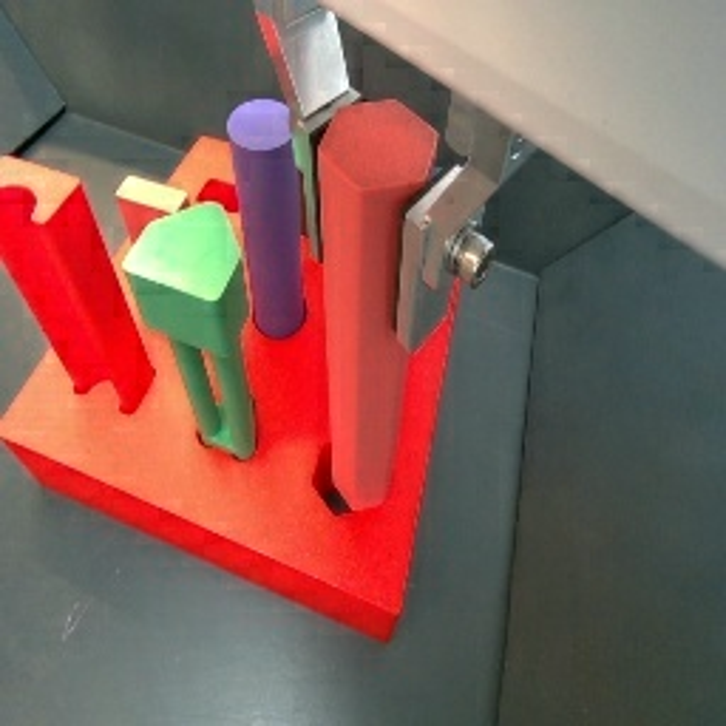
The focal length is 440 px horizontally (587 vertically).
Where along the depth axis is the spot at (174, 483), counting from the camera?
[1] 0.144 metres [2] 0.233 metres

2

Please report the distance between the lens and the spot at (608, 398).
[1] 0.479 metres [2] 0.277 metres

2

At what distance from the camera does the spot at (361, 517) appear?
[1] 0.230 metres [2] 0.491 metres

1

